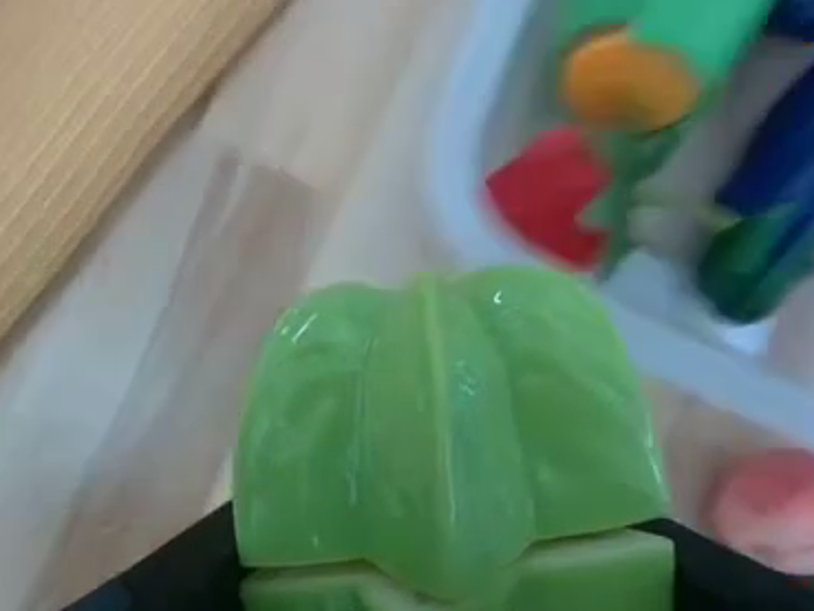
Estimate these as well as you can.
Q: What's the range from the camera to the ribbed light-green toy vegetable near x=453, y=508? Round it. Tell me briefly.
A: 3in.
